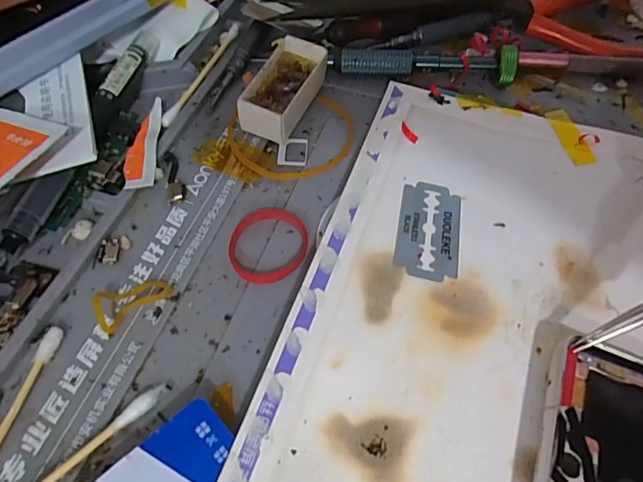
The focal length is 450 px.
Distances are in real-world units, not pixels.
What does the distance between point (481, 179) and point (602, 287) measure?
0.057 meters

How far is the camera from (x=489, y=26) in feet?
0.797

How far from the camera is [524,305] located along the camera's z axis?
0.147 metres

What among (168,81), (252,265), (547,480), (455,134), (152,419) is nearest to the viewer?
(547,480)

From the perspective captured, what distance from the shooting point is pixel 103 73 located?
212mm

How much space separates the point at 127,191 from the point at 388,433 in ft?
0.421

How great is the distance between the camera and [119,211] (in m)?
0.170

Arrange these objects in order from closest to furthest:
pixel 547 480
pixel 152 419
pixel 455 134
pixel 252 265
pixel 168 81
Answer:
pixel 547 480
pixel 152 419
pixel 252 265
pixel 455 134
pixel 168 81

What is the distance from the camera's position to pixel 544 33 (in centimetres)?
22.5

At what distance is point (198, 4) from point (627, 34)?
0.229m

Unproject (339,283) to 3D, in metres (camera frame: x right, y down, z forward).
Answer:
(0.006, 0.014, 0.147)

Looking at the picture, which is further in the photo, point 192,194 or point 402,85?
point 402,85

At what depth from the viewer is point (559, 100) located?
0.214 m

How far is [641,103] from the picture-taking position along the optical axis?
0.213 m

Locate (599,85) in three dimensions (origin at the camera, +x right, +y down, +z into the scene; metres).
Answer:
(0.136, -0.076, 0.219)

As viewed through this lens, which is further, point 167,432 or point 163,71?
point 163,71

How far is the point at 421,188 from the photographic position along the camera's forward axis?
0.173m

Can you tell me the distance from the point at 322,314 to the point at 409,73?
0.133 metres

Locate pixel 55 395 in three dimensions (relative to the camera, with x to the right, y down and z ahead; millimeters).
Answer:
(-81, 47, 136)

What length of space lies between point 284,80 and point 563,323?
14.9 cm

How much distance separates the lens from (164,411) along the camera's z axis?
0.135m

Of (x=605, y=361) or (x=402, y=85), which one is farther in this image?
(x=402, y=85)

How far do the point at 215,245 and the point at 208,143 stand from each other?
0.172 ft
